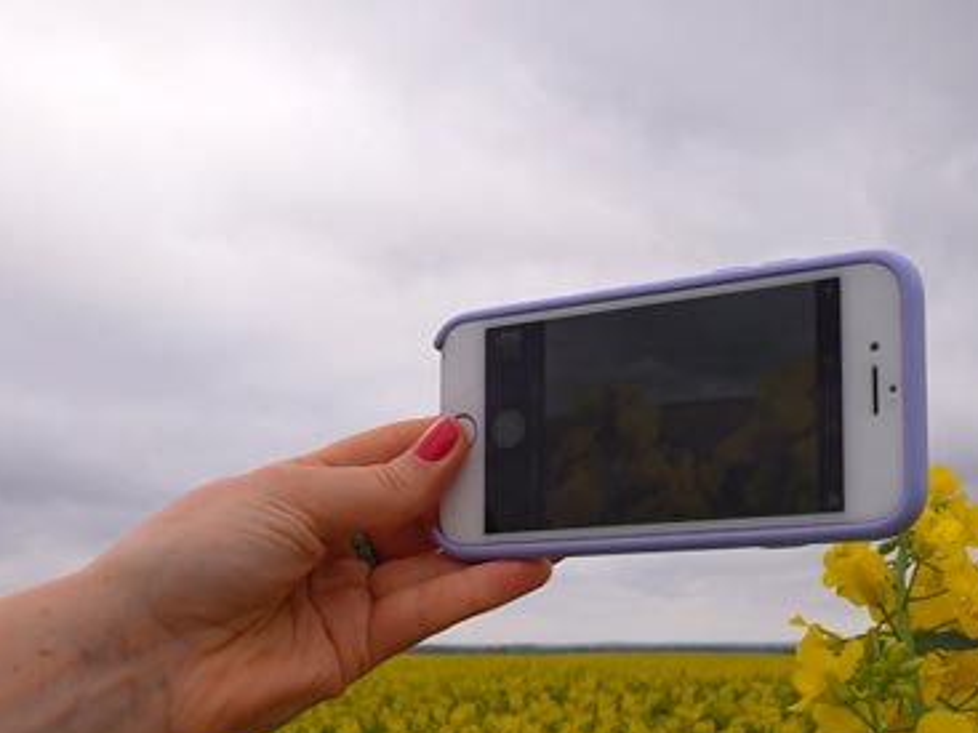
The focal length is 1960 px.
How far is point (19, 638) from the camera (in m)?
0.438
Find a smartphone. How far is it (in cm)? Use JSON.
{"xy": [691, 411], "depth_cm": 50.4}
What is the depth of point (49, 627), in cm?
44.5
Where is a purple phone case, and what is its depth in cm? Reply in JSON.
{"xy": [750, 534], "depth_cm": 48.8}
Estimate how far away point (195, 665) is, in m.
0.483
